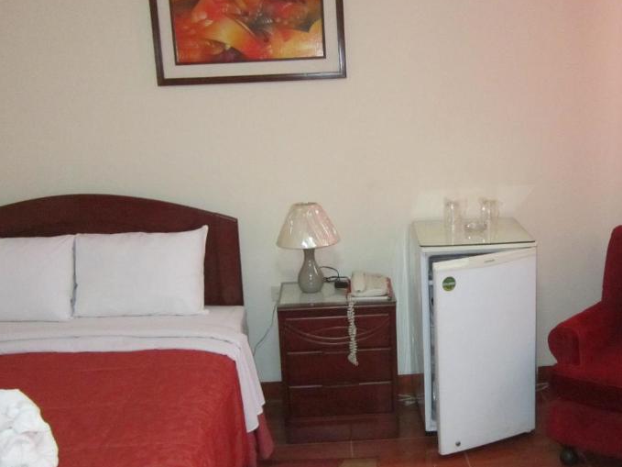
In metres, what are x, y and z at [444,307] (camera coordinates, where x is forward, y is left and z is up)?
(2.86, -0.52, -0.29)

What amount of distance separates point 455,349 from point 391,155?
1.00 metres

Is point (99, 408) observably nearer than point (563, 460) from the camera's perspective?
Yes

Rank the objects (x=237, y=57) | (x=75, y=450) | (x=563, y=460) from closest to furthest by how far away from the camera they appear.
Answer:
(x=75, y=450) < (x=563, y=460) < (x=237, y=57)

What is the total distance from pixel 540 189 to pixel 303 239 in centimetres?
118

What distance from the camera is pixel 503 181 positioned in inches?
135

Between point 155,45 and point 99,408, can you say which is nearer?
point 99,408

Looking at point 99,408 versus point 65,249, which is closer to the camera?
point 99,408

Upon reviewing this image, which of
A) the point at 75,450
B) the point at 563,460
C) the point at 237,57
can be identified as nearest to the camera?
the point at 75,450

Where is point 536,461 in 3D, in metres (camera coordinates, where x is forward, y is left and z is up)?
(2.91, -0.91, -0.92)

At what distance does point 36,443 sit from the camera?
1985 millimetres

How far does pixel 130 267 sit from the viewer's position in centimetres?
321

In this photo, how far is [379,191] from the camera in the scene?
346 centimetres

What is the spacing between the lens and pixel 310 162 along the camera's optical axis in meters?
3.46

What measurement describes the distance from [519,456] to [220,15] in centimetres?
229

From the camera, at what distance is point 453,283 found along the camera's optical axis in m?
2.84

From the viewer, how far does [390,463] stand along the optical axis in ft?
9.84

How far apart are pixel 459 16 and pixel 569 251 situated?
1228mm

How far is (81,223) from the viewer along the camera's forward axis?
136 inches

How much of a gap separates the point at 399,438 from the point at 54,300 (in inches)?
62.7

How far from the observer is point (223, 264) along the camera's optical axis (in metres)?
3.43

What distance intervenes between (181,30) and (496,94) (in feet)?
4.74

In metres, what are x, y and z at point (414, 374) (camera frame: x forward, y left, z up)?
(3.62, -0.51, -0.70)
